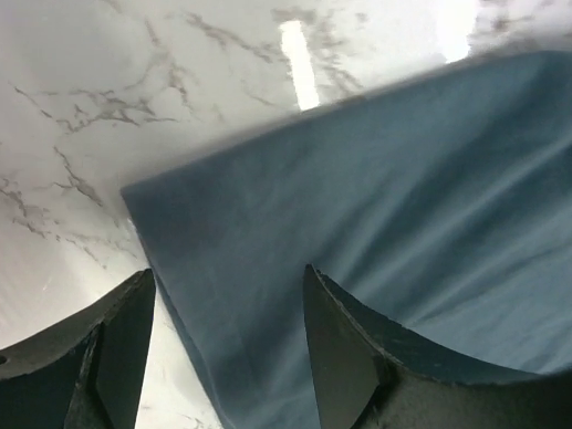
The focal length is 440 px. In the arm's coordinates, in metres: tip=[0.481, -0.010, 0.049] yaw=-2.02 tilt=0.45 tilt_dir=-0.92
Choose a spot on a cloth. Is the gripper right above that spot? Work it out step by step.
Cloth: pixel (427, 194)
Going straight down, the gripper lands at: (209, 231)
Error right in the picture ~ 0.100 m
Error up in the picture ~ 0.006 m
Picture right, in the arm's axes = (cos(yaw), sin(yaw)) = (cos(-2.02), sin(-2.02)) = (-0.434, -0.901)
Picture up, in the arm's axes = (-sin(yaw), cos(yaw)) = (0.901, -0.434)
Move = error right * picture right + error up * picture up = 0.100 * (-0.434, -0.901) + 0.006 * (0.901, -0.434) = (-0.038, -0.093) m
New position = tip + move = (0.481, -0.010) + (-0.038, -0.093) = (0.443, -0.103) m
Distance to move = sqrt((-0.038)**2 + (-0.093)**2) = 0.100 m
Lined up (within 0.02 m)? 0.100 >= 0.02, so no
